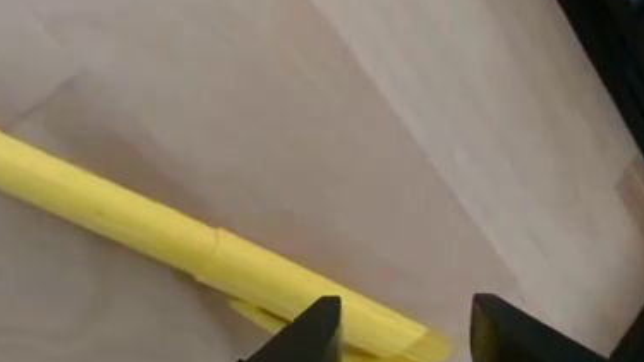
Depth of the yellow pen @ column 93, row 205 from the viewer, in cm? 10.4cm.
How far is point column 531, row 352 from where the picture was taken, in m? Looks like 0.074m.
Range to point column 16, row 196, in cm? I'd estimate 10.3cm.
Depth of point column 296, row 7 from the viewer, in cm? It's 13.1cm away.
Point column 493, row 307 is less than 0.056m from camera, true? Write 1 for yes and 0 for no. 0
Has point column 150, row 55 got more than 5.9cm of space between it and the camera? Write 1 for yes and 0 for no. 1
